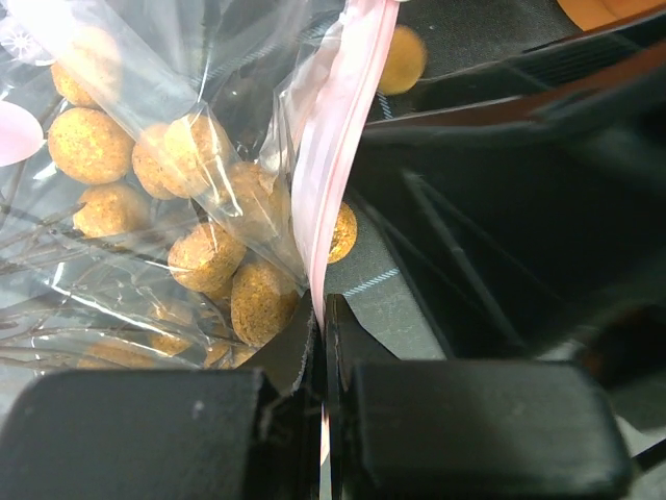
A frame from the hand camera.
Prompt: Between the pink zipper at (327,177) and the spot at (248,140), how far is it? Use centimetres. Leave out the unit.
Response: 7.2

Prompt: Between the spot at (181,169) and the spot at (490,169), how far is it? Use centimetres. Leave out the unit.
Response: 11.4

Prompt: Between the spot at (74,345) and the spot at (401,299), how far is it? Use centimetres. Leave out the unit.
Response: 14.2

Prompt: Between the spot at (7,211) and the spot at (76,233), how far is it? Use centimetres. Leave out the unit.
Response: 2.4

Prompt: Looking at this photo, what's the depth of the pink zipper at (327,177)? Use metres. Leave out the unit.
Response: 0.111

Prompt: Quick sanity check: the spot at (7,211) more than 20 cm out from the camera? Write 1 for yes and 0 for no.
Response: 0

